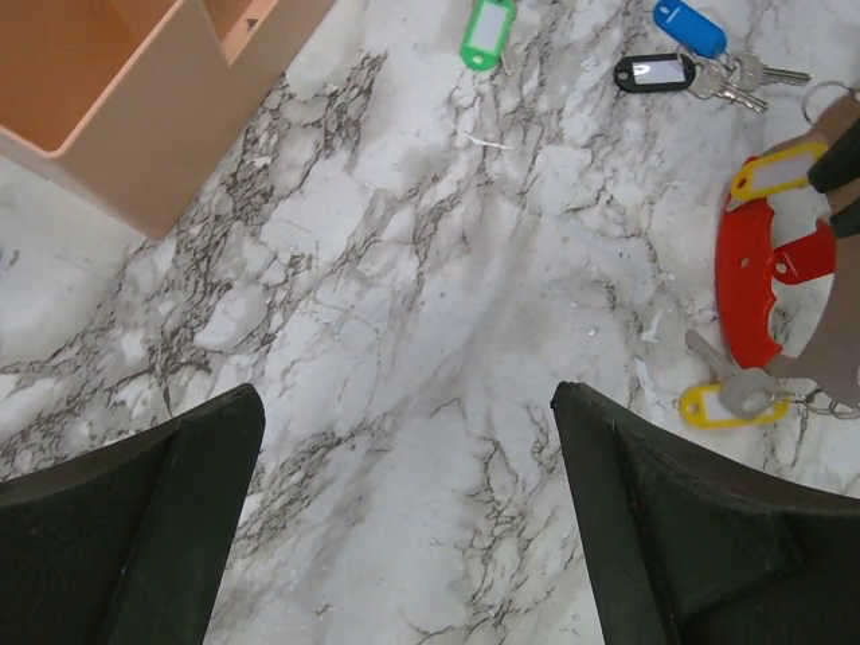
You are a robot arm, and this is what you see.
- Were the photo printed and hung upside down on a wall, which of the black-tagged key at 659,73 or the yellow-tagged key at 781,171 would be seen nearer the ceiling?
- The yellow-tagged key.
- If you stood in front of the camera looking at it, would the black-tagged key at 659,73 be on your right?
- No.
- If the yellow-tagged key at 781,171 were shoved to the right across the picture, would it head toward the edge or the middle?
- The edge.
